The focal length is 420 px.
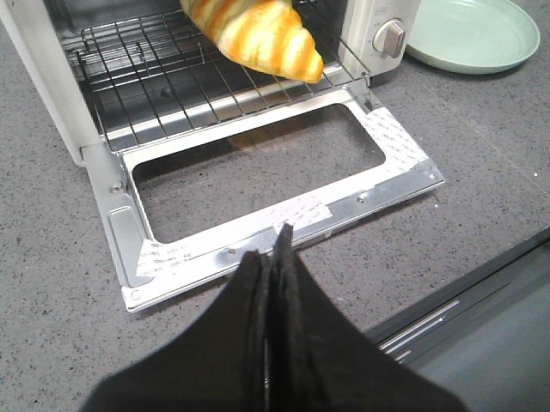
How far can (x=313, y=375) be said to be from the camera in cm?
6.4

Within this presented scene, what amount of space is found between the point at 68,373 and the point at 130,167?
0.165 m

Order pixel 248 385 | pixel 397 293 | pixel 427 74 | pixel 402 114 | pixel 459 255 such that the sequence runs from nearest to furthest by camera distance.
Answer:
1. pixel 248 385
2. pixel 397 293
3. pixel 459 255
4. pixel 402 114
5. pixel 427 74

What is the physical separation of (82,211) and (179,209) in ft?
0.283

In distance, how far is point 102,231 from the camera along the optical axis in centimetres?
37.5

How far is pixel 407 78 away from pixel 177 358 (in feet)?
1.678

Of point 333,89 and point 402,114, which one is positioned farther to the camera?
point 402,114

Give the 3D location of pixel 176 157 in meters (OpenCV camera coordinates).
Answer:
(-0.101, -0.030, 0.428)

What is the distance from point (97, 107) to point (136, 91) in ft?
0.136

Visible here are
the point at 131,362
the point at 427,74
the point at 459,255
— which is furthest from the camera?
the point at 427,74

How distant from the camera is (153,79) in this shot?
0.441 metres

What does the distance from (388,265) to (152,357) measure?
12.65 inches

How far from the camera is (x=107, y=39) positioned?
0.479 m

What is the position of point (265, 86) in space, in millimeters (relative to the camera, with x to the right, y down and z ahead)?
(-10, -105, 438)

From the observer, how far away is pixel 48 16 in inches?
10.91

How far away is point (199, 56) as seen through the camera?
470 millimetres

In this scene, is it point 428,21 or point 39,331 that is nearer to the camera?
point 39,331

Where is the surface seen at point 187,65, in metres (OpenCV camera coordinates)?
(-0.095, -0.132, 0.459)

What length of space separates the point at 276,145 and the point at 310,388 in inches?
15.26

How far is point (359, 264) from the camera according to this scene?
36.2 cm

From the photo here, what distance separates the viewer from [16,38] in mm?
275

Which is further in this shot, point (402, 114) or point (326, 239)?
point (402, 114)

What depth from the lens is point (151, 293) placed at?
305mm
